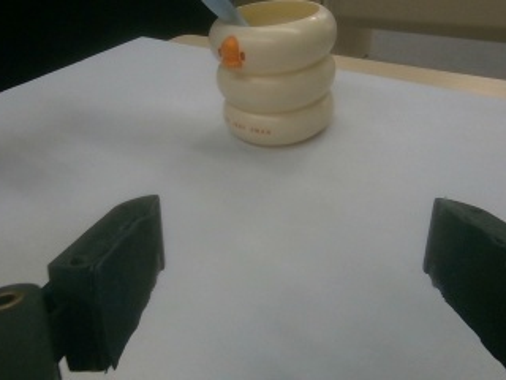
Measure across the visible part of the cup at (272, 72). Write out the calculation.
True size ≈ 9.7 cm
Edge pixels: (217, 72), (334, 72)
Size in the image = 334 - 217 = 117 px
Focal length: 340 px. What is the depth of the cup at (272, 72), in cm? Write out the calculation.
Distance = focal length · true size / size in the image = 340 · 9.7 / 117 = 28.2 cm
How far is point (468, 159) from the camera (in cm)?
27.0
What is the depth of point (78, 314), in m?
0.06
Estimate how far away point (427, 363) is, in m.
0.16
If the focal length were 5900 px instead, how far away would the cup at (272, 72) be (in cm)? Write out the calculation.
Distance = focal length · true size / size in the image = 5900 · 9.7 / 117 = 489.1 cm
